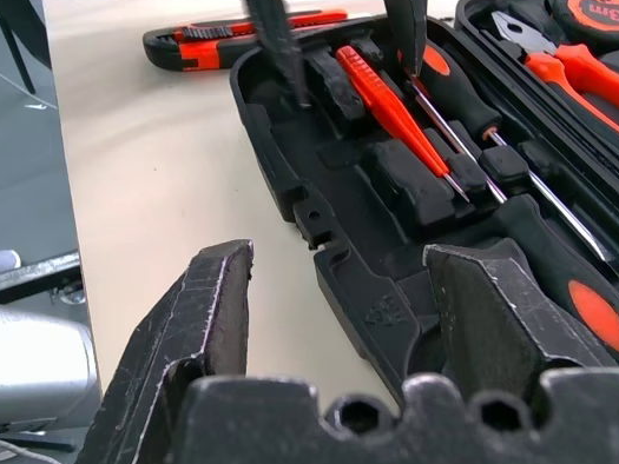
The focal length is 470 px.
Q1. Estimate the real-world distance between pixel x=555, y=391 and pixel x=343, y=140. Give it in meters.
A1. 0.207 meters.

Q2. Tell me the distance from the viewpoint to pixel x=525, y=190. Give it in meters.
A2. 0.225 meters.

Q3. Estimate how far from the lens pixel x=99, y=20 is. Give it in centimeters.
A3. 33.0 centimeters.

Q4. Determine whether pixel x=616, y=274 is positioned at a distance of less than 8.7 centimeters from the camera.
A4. No.

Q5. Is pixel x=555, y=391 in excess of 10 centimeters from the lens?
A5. No.

